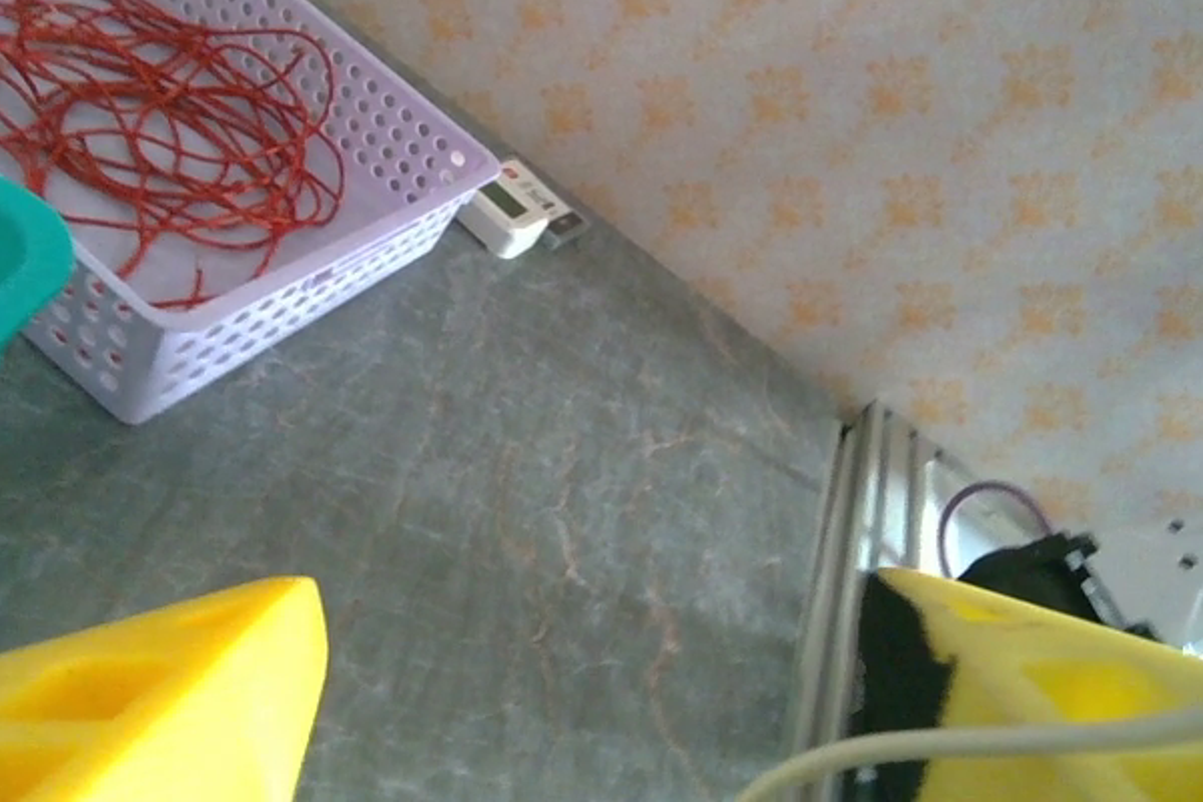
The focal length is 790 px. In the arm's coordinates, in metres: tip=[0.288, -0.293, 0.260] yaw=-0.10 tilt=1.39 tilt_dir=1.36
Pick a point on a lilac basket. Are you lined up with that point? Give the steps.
Lilac basket: pixel (249, 291)
Spot straight below the gripper: below the picture
Error right in the picture ~ -0.067 m
Error up in the picture ~ 0.202 m
Picture right, in the arm's axes = (cos(yaw), sin(yaw)) = (cos(-0.10), sin(-0.10)) = (0.995, -0.100)
Picture up, in the arm's axes = (-sin(yaw), cos(yaw)) = (0.100, 0.995)
Move = error right * picture right + error up * picture up = -0.067 * (0.995, -0.100) + 0.202 * (0.100, 0.995) = (-0.046, 0.208) m
Goal = tip + move = (0.288, -0.293) + (-0.046, 0.208) = (0.242, -0.085) m
Length of the move = sqrt((-0.046)**2 + 0.208**2) = 0.213 m
Lined up (within 0.02 m)? 0.213 >= 0.02, so no
